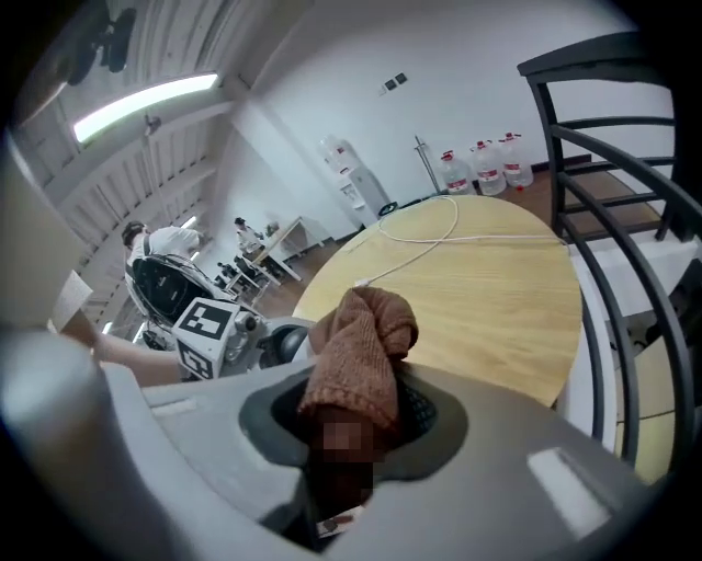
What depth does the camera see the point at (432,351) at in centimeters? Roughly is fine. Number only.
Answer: 18
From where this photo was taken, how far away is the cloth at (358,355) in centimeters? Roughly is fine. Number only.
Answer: 8
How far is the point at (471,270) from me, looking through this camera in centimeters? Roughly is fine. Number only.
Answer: 22
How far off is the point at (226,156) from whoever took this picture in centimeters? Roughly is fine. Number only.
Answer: 201
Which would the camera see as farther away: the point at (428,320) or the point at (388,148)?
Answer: point at (388,148)
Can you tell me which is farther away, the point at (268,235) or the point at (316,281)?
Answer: point at (268,235)
